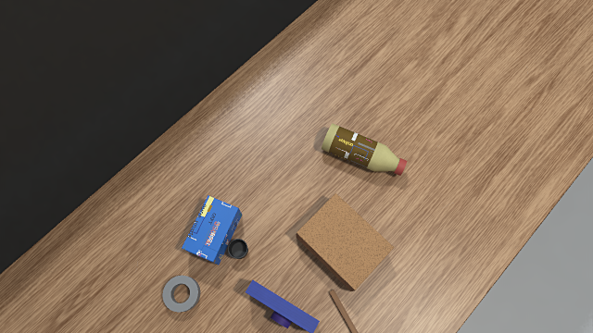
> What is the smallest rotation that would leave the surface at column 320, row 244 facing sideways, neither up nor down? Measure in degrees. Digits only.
90
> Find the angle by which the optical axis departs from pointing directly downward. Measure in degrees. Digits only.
19
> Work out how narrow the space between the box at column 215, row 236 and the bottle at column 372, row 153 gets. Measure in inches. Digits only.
7.4
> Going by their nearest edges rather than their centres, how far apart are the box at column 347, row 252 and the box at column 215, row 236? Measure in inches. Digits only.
4.2
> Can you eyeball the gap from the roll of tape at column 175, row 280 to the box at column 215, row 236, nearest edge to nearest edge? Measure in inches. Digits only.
1.5
